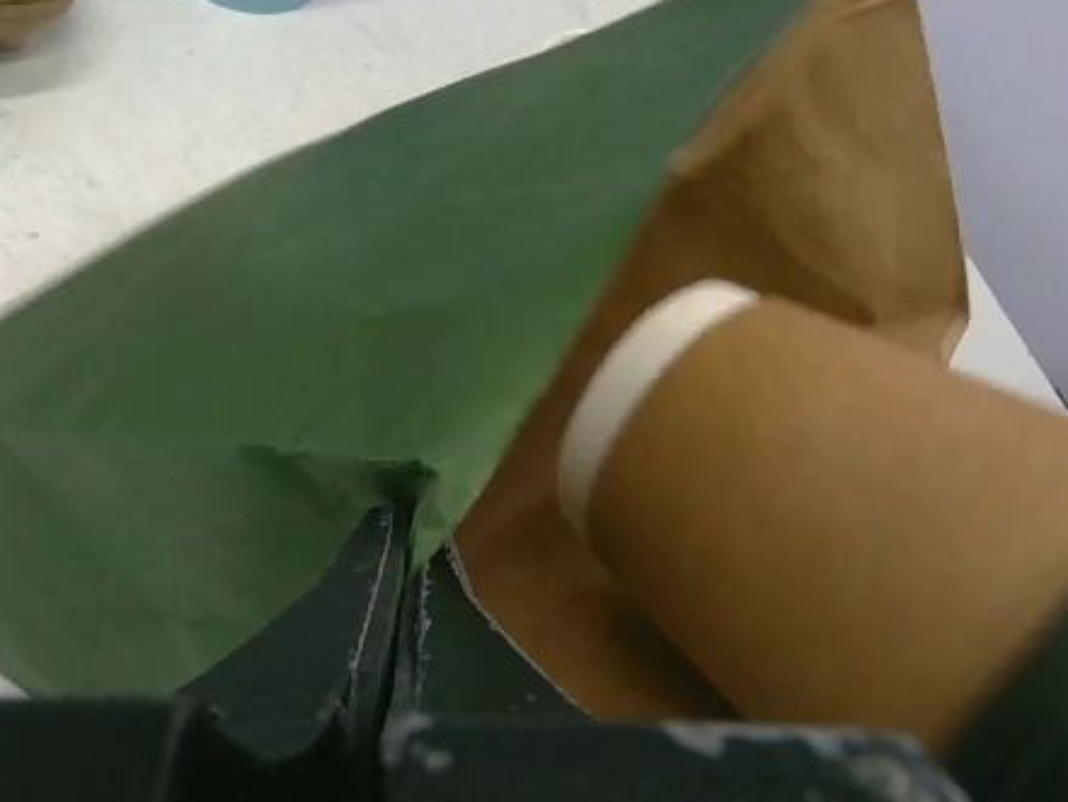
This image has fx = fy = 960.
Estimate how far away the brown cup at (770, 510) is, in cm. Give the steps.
Actual size ≈ 8.5 cm
Opposite edges: (567, 429), (1055, 624)
Apparent size = sqrt((1055 - 567)^2 + (624 - 429)^2) = 526 px
Distance from the camera = focal length * actual size / apparent size = 960 * 8.5 / 526 = 15.5 cm
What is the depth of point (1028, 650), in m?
0.13
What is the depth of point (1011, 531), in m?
0.13
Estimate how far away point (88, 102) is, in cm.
44.6
